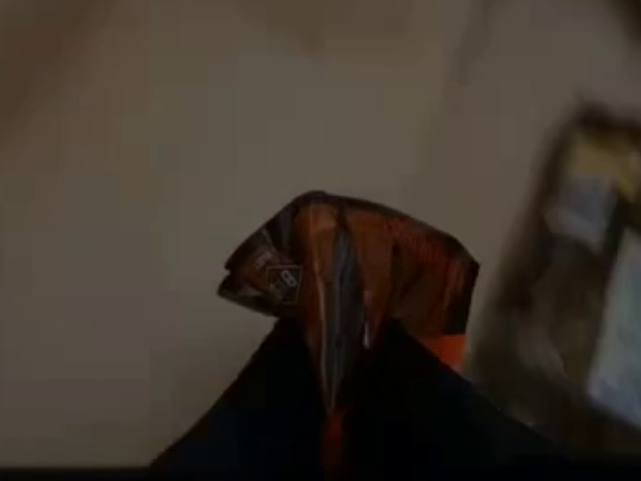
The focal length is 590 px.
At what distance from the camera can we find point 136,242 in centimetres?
15.0

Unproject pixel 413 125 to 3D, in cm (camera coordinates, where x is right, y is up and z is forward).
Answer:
(3.0, 3.7, 19.6)

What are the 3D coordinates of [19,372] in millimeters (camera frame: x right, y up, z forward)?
(-69, -30, 130)

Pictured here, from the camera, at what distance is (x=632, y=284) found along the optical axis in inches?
7.46

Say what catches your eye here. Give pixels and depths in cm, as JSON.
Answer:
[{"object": "orange packet", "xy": [349, 267], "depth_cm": 9.2}]

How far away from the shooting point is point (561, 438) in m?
0.169

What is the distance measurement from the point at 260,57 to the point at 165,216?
0.206 ft

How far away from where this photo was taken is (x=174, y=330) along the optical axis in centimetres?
14.6

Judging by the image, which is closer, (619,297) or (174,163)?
(174,163)

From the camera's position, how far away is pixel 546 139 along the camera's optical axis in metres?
0.214

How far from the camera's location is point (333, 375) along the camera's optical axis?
0.287 ft

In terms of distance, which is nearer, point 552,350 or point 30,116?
point 30,116

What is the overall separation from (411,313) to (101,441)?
0.080 metres

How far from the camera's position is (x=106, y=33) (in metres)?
0.168

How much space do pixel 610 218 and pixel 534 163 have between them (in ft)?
0.098

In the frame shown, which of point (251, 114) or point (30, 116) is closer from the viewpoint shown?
point (30, 116)

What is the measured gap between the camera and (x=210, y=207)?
0.527 ft

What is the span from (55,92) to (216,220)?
0.057 m
